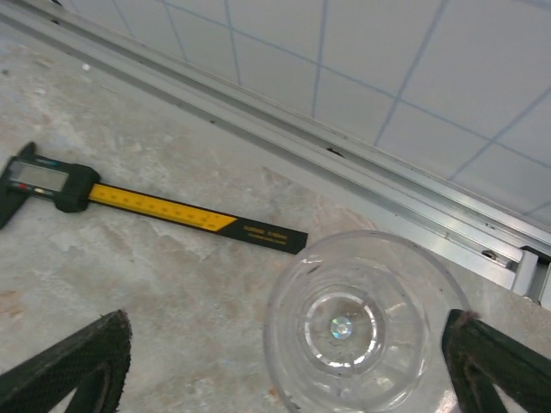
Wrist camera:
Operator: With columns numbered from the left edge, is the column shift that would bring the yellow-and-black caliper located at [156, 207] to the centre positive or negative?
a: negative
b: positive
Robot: b: positive
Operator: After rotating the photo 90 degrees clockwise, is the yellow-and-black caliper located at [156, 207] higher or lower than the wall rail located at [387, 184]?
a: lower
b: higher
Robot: b: higher
